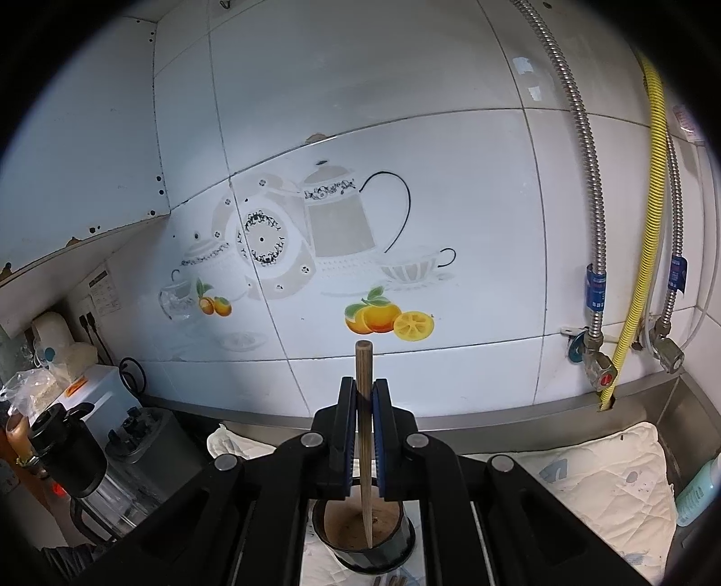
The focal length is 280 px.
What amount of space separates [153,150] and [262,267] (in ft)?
0.867

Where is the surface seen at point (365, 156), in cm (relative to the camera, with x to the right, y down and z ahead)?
(0.3, -15.1, 24.2)

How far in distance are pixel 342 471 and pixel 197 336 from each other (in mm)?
420

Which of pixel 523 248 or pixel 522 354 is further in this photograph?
pixel 522 354

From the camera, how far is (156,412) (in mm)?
397

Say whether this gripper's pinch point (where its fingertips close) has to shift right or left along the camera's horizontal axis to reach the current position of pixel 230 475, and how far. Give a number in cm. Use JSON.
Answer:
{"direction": "left", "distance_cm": 3.7}

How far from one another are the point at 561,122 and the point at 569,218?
104mm

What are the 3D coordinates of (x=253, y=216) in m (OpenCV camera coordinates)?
(-0.126, -0.110, 0.292)

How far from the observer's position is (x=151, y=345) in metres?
0.451

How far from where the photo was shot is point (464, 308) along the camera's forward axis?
0.933 feet

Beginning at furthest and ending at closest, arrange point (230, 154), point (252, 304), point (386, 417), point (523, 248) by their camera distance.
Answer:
1. point (252, 304)
2. point (230, 154)
3. point (523, 248)
4. point (386, 417)

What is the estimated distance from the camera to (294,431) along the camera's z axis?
0.394 meters

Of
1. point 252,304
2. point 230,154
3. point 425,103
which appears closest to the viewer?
point 425,103

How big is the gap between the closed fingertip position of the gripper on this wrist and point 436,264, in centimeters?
18.2

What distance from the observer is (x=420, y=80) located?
19.5 cm

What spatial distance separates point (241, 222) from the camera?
0.298 meters

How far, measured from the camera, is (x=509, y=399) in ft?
1.049

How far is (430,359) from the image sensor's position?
320mm

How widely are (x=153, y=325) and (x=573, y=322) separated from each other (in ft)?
2.207

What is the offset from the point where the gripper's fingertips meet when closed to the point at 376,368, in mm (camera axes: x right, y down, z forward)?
(18, 35, 212)

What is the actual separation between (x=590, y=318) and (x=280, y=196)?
1.271 feet

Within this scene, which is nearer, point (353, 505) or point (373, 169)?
point (373, 169)

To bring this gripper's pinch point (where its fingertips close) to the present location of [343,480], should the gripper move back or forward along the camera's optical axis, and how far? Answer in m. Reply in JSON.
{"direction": "back", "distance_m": 0.060}

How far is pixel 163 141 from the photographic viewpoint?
0.875 ft

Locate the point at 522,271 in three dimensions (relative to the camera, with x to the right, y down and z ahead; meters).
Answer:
(0.167, -0.041, 0.253)

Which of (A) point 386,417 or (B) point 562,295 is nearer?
(A) point 386,417

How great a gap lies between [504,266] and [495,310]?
51 millimetres
